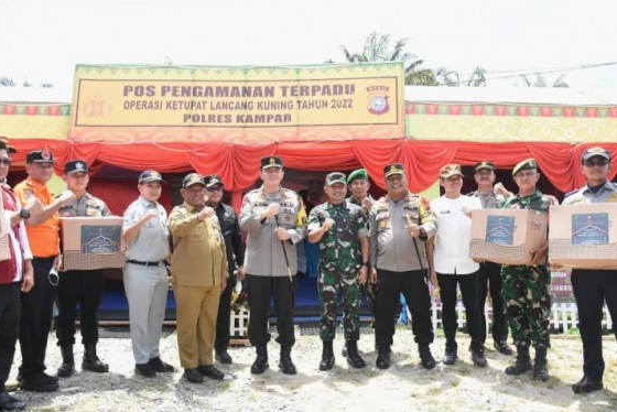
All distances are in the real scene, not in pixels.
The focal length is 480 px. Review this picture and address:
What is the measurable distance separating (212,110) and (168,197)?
195 cm

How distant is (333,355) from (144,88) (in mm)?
5476

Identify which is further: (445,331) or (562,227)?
(445,331)

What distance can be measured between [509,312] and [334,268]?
4.80ft

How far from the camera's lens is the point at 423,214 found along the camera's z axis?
4.13 m

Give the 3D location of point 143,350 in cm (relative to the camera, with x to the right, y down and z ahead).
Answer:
(-135, 119, 393)

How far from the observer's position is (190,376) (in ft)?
12.5

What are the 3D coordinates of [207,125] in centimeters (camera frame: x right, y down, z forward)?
(-159, -128, 756)

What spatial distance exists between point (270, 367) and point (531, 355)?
8.23 ft

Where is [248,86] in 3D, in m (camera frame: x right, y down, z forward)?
(-0.97, -1.94, 7.76)

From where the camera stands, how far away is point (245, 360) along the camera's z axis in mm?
4576

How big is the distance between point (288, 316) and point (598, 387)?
2.42 metres

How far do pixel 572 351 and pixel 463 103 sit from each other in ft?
13.8

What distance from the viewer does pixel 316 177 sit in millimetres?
8992

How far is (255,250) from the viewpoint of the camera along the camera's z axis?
4029 millimetres

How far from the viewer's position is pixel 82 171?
13.1 ft

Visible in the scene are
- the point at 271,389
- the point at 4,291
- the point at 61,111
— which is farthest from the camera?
the point at 61,111

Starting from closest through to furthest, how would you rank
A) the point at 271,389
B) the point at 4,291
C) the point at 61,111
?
the point at 4,291
the point at 271,389
the point at 61,111

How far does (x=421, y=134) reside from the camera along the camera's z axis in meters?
7.32

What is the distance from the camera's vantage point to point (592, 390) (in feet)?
11.8

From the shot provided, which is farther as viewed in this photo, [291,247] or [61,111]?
[61,111]

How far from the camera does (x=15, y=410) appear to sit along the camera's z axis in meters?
3.20
